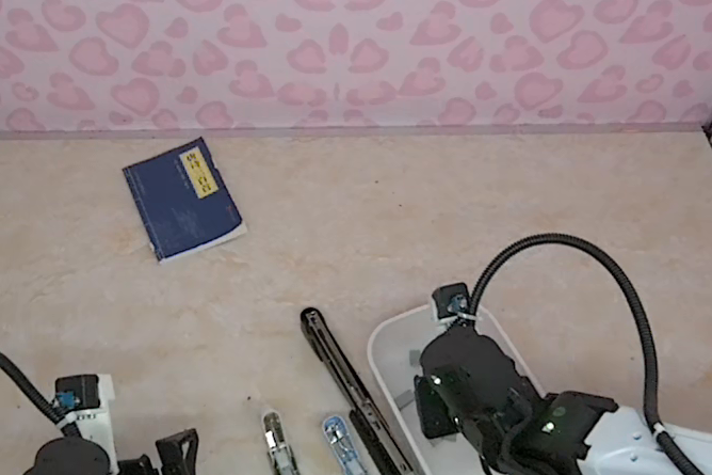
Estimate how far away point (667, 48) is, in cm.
115.6
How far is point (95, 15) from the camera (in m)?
1.11
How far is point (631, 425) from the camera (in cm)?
59.6
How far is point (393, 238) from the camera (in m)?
1.11
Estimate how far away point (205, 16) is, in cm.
111.4
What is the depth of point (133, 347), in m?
1.01
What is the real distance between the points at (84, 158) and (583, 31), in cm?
75.6
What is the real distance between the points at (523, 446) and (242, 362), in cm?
43.4
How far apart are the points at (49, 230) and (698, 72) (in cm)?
97.8
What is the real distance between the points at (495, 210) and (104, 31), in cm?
61.0
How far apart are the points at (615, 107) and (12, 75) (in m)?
0.92
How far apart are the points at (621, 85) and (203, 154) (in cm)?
64.0
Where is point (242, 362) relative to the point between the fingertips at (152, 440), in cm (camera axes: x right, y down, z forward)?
7.9, -4.3, 17.7
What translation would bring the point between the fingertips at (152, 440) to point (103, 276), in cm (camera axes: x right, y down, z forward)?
-11.3, -14.1, 26.2
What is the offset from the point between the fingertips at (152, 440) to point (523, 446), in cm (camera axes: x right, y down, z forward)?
32.6, -4.8, -17.9
